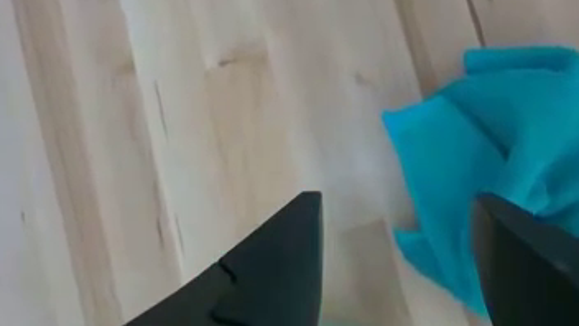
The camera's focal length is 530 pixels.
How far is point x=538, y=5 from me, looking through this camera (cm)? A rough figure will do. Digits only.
31
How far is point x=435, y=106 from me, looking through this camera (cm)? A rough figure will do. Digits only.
30
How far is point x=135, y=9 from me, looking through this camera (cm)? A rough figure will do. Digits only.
37
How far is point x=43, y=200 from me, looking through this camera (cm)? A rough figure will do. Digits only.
38
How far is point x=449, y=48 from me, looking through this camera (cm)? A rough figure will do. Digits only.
32
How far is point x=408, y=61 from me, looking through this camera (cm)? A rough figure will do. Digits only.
33
